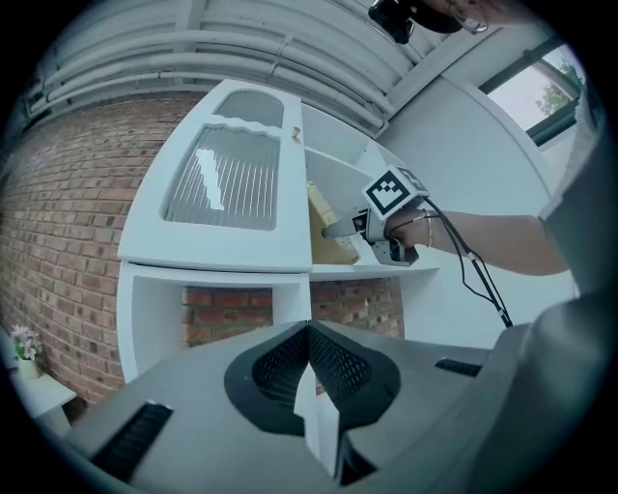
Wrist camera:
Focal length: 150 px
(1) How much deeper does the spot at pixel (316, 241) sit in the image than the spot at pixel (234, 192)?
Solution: The spot at pixel (316, 241) is farther by 5.6 inches.
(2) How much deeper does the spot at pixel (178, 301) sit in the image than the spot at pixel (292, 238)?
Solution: The spot at pixel (178, 301) is farther by 2.0 inches.
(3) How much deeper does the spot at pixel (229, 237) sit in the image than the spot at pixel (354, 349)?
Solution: The spot at pixel (229, 237) is farther by 5.2 inches.
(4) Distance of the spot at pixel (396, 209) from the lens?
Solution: Looks like 7.6 inches.
